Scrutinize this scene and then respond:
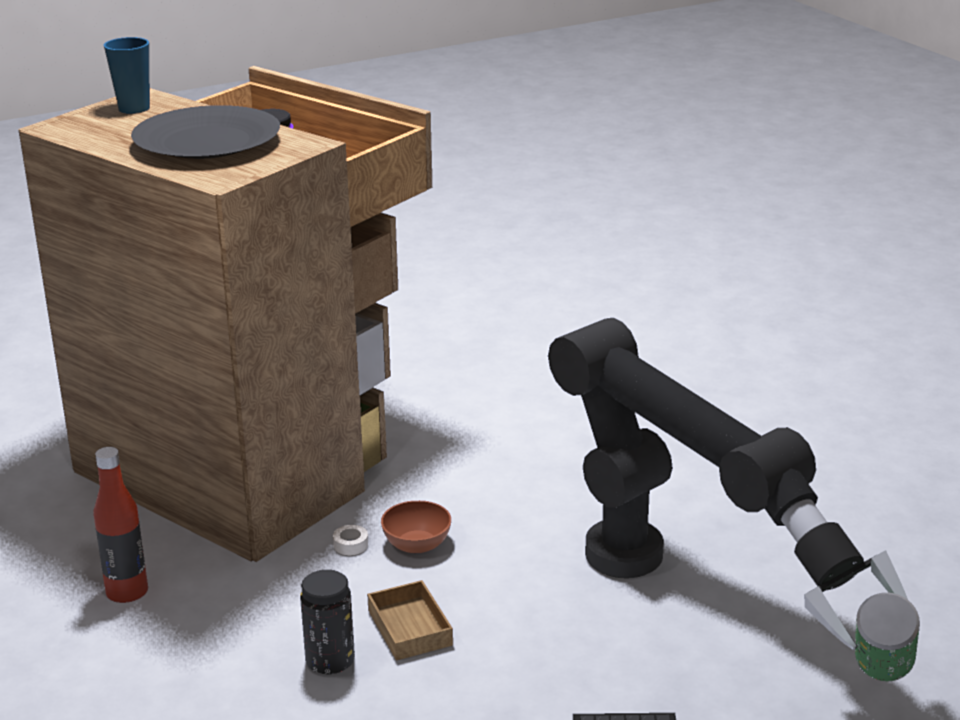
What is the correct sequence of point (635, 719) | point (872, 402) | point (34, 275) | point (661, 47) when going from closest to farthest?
point (635, 719)
point (872, 402)
point (34, 275)
point (661, 47)

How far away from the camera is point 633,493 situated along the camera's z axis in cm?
215.7

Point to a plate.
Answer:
[205, 131]

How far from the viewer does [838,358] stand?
280.1 centimetres

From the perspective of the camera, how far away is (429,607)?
2157mm

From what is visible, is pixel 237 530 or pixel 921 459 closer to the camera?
pixel 237 530

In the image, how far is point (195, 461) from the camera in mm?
2258

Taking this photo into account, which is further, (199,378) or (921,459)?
(921,459)

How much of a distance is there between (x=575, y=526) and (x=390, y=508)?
282 millimetres

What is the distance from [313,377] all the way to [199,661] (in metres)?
0.44

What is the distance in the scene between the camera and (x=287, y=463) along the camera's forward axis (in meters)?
2.26

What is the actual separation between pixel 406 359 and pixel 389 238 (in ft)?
1.69

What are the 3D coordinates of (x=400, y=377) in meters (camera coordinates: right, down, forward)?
(-0.142, 0.031, 2.756)

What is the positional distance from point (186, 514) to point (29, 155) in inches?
22.69

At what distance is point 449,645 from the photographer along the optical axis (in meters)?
2.09

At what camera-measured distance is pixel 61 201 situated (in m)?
2.22

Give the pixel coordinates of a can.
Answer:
(886, 636)

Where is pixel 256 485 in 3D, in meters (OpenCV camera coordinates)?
(-0.321, 0.180, 2.216)

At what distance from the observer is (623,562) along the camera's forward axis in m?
2.20
